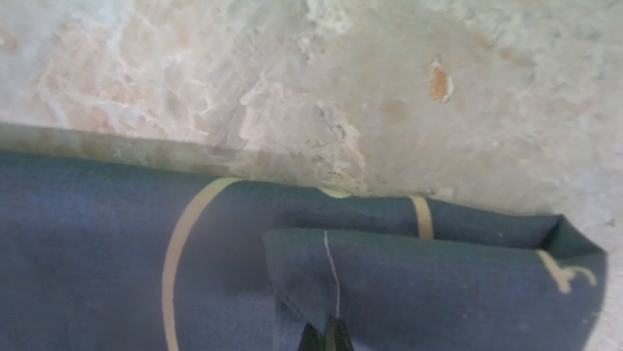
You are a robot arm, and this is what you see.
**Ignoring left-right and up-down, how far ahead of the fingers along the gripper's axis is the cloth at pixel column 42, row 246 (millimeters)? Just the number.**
19

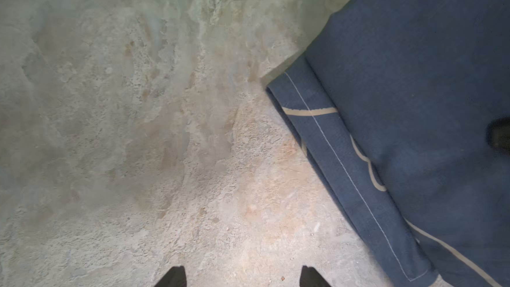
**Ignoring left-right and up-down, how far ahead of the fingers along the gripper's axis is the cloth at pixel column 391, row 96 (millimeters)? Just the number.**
67

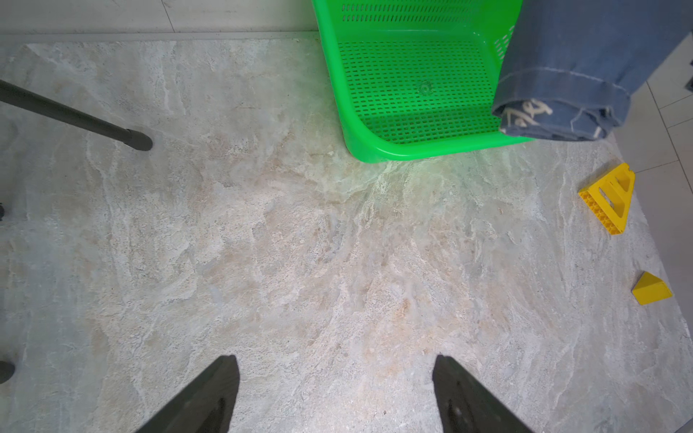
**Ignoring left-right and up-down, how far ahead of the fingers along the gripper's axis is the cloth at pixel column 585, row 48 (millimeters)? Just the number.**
129

